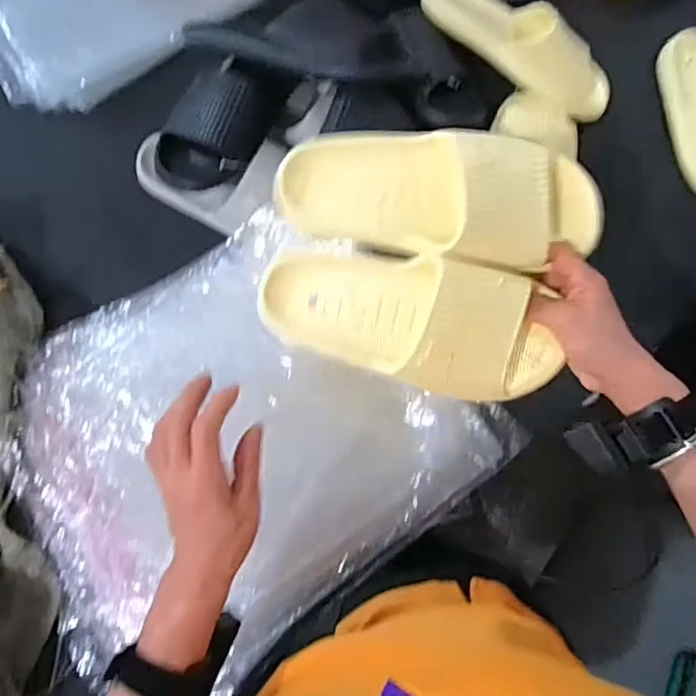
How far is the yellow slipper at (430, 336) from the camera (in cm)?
45.6
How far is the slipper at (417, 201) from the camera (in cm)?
44.9
